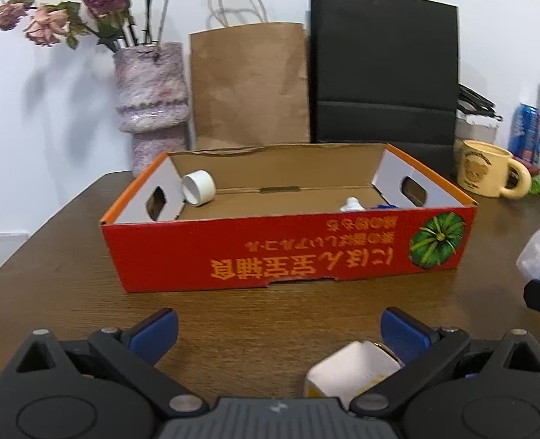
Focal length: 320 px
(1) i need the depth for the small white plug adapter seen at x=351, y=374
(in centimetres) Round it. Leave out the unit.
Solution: 14
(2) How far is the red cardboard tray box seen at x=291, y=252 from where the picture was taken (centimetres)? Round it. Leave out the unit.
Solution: 25
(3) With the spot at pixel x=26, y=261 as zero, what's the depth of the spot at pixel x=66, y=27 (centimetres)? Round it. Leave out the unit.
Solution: 5
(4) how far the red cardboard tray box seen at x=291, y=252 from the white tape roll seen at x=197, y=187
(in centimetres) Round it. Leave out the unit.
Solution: 20
